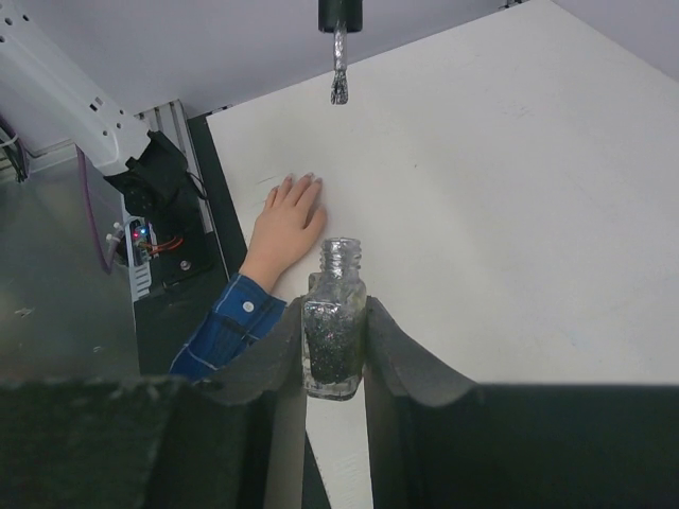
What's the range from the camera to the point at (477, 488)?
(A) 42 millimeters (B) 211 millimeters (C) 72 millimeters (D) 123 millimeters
(A)
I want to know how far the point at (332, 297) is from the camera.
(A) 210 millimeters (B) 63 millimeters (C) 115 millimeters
(C)
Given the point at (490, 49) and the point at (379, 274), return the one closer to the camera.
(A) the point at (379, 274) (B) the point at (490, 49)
(A)
